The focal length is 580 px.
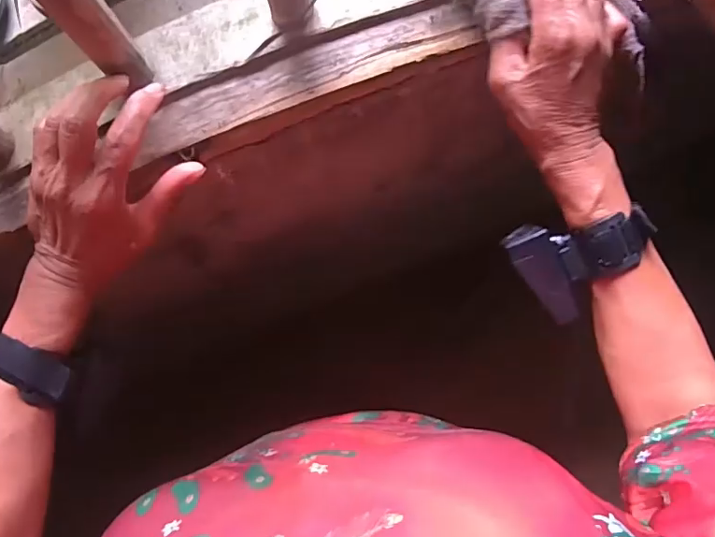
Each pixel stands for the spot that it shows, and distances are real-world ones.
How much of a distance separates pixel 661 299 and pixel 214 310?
21.69 inches

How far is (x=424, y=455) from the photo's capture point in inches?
10.60

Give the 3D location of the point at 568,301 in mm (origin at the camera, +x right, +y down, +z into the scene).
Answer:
(141, 22, 369)

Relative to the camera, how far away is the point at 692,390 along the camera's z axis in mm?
326

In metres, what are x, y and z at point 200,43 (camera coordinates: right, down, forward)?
(-0.105, -0.149, 0.352)

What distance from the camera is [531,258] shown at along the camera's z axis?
0.365m

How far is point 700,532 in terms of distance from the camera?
0.691 feet

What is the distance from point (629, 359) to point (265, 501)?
0.246 meters

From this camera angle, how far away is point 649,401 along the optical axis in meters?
0.337

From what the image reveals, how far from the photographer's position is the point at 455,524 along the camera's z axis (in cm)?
21.8

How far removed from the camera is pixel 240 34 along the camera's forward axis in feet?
1.158

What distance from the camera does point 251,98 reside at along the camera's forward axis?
354 mm

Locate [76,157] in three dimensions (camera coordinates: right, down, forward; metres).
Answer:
(-0.158, -0.063, 0.293)

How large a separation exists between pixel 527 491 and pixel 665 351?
162 millimetres

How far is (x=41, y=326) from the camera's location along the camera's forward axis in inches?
12.88
